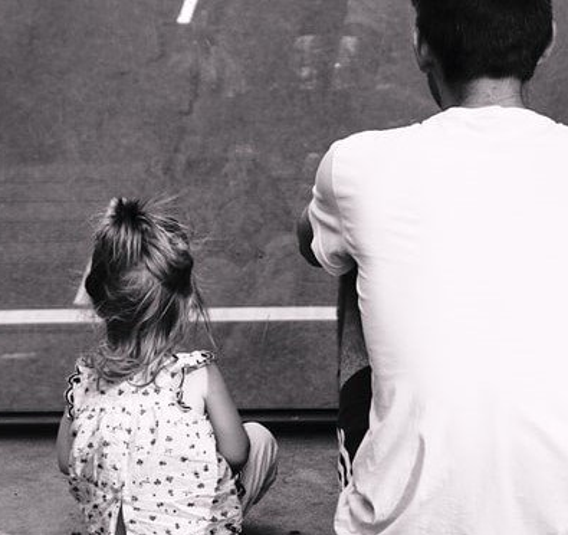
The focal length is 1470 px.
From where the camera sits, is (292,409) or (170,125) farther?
(170,125)

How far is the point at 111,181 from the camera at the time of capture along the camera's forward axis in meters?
7.55

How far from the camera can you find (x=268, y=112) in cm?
847

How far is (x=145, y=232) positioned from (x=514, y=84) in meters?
0.95

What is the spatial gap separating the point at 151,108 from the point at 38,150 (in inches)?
35.2

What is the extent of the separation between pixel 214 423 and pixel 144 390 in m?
0.19

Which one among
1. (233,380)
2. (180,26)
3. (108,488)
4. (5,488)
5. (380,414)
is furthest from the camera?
(180,26)

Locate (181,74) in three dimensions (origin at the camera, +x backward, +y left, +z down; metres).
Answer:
(-9.32, 0.65, -1.23)

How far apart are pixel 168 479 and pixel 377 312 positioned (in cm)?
99

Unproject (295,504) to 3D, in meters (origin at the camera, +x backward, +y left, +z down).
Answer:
(-4.27, -0.03, 0.68)

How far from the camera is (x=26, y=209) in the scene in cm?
728

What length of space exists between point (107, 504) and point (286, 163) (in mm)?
4519

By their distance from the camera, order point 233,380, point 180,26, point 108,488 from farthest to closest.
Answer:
1. point 180,26
2. point 233,380
3. point 108,488

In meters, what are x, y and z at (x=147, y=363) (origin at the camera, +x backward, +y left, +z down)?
(-3.34, 0.31, 0.22)

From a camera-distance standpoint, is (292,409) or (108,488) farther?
(292,409)

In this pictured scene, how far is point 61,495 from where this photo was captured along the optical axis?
172 inches

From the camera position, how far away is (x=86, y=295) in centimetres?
338

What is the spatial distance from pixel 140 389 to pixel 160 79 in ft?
19.5

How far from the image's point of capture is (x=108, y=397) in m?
3.39

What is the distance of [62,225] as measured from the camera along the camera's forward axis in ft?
23.2

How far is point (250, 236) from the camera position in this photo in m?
6.88

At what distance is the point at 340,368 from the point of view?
120 inches

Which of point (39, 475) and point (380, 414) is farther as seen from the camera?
point (39, 475)
